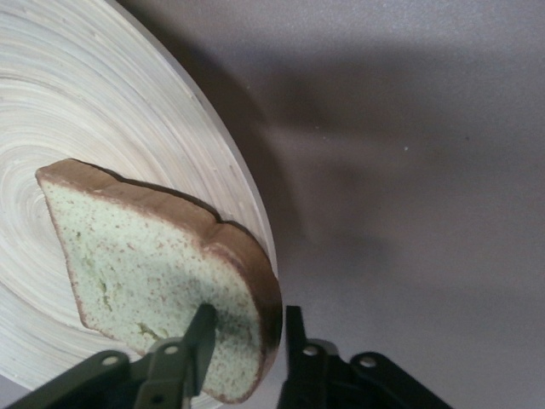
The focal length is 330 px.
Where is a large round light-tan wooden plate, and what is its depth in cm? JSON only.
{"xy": [94, 93], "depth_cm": 15.6}
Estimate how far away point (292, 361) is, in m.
0.11
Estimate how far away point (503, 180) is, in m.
0.14
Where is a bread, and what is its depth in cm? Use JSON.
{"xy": [150, 256], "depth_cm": 15.6}
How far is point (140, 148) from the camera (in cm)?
16.0
